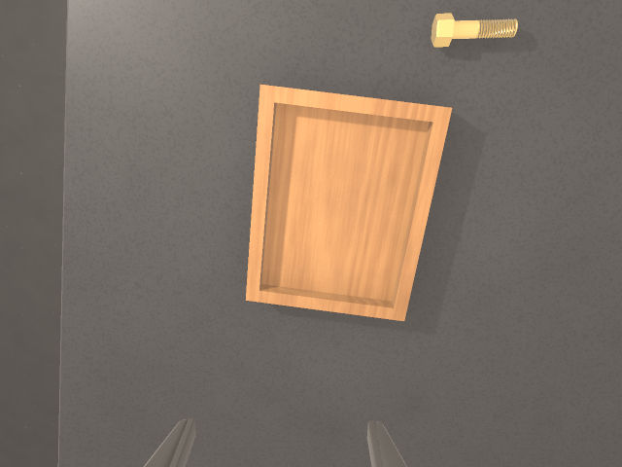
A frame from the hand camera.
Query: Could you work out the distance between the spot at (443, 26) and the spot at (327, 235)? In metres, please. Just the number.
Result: 0.118
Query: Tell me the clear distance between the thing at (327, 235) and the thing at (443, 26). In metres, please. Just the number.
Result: 0.026
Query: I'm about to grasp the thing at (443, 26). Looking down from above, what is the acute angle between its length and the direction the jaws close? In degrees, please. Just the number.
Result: 2
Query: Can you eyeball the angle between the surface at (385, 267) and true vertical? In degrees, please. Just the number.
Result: 90
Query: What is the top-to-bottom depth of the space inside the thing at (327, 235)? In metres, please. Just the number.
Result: 0.008
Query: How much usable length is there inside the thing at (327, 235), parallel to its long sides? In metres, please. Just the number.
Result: 0.104
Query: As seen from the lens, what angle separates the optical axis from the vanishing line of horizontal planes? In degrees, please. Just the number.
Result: 70
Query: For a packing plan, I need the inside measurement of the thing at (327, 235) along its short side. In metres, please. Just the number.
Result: 0.079
